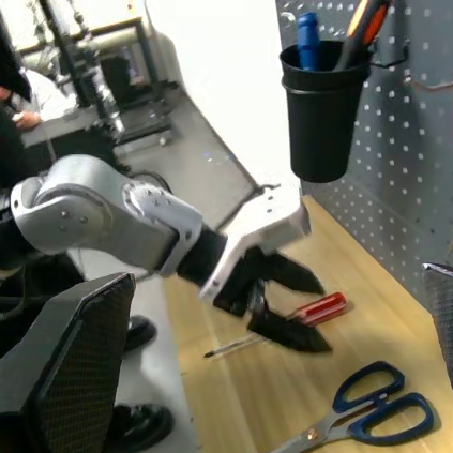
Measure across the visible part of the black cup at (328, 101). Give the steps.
True size ≈ 12.9 cm
Edge pixels: (323, 41), (335, 179)
Size in the image = √((335 − 323)² + (179 − 41)²) = 139 px
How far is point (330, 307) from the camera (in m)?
0.498
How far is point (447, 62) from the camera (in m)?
0.319
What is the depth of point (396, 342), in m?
0.445
